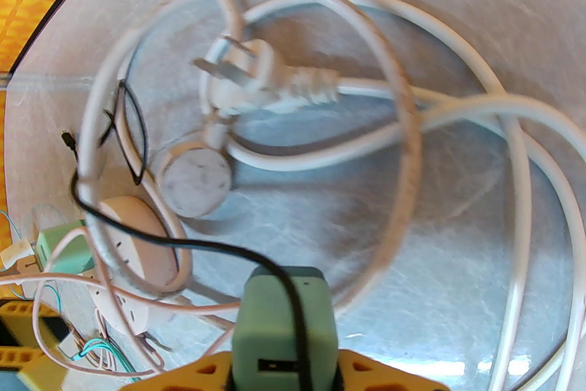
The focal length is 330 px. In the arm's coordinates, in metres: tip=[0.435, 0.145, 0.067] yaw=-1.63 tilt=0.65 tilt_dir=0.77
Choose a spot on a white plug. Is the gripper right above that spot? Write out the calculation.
White plug: pixel (253, 77)
Where the gripper would land: (283, 354)
Error right in the image ≈ -0.027 m
Error up in the image ≈ 0.092 m
Image right, in the arm's axes = (cos(yaw), sin(yaw)) = (cos(-1.63), sin(-1.63)) = (-0.059, -0.998)
Image up, in the arm's axes = (-sin(yaw), cos(yaw)) = (0.998, -0.059)
Move = error right × image right + error up × image up = -0.027 × (-0.059, -0.998) + 0.092 × (0.998, -0.059) = (0.093, 0.022) m
New position = tip + move = (0.435, 0.145) + (0.093, 0.022) = (0.528, 0.167) m
Length of the move = √(0.093² + 0.022²) = 0.096 m
Lined up (within 0.02 m)? 0.096 ≥ 0.02, so no
